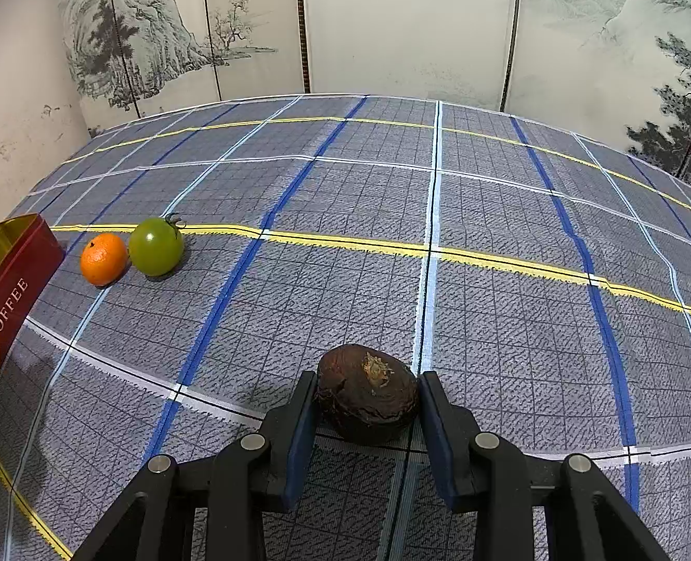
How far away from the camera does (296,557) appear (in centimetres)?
8.0

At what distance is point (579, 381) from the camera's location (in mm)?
114

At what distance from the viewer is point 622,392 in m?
0.104

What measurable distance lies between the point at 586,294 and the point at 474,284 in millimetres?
73

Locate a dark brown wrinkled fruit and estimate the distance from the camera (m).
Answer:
(367, 393), 0.099 m

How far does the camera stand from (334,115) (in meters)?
0.353

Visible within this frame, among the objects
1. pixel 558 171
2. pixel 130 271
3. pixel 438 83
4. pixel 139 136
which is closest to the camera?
pixel 130 271

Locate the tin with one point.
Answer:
[11,280]

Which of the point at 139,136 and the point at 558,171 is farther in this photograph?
the point at 139,136

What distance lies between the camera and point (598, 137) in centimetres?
52.8

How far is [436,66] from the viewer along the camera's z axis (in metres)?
0.608

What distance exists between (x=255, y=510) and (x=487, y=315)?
0.132 m

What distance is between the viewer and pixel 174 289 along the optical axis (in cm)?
17.0

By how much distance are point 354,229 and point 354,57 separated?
68.4 cm

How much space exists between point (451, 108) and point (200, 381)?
1.391 ft

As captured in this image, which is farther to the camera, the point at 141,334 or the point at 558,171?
the point at 558,171

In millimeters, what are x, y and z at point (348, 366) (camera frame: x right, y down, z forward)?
(1, 29, 106)

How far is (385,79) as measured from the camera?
2.197 ft

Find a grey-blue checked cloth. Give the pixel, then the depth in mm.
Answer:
[472, 257], 173 mm

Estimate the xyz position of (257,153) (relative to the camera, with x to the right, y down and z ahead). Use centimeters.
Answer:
(-8.7, -12.4, 28.8)

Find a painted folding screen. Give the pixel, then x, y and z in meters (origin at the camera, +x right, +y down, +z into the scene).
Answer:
(395, 25), at (0.101, -0.590, 0.556)
